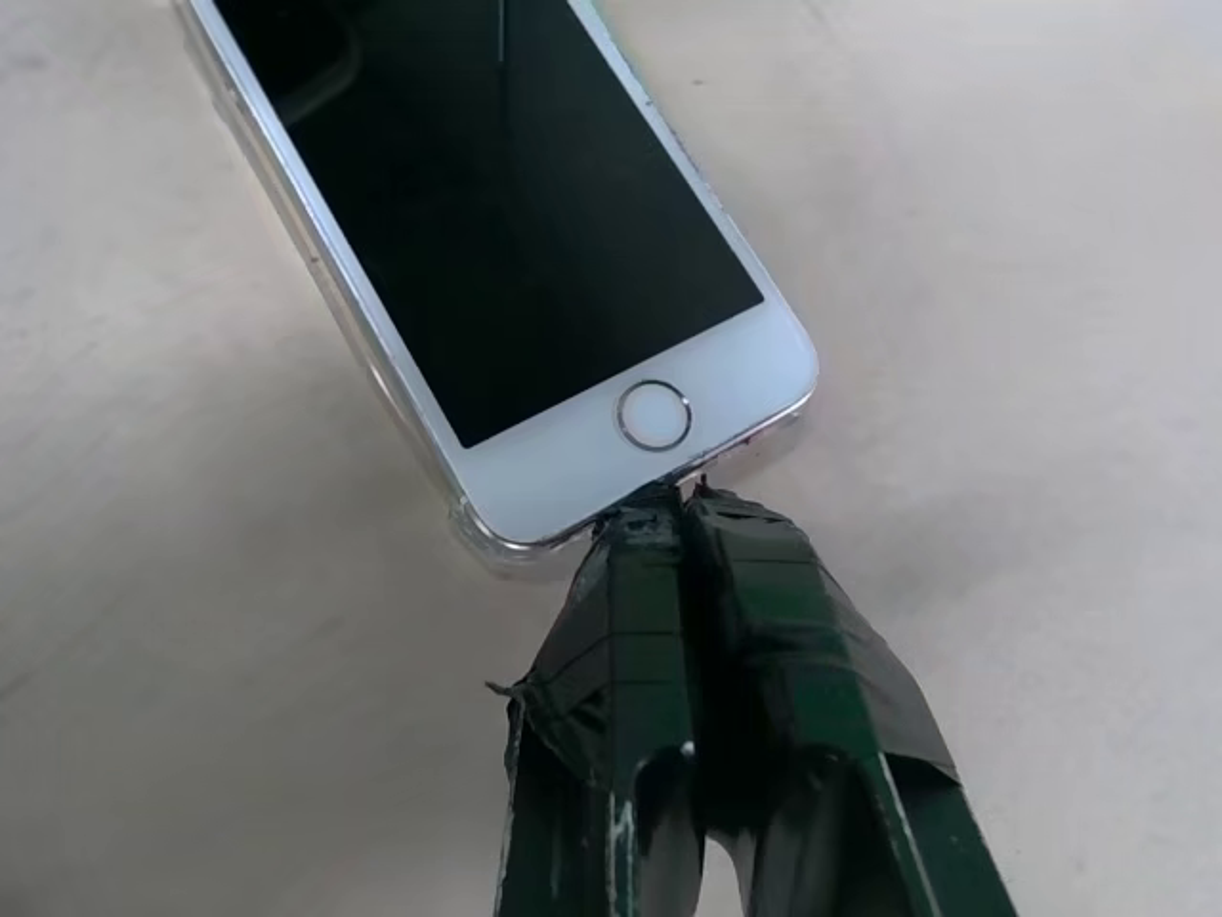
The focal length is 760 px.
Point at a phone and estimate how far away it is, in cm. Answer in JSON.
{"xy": [587, 354], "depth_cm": 10.4}
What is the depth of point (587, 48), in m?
0.120
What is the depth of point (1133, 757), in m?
0.115
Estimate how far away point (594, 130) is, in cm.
11.6
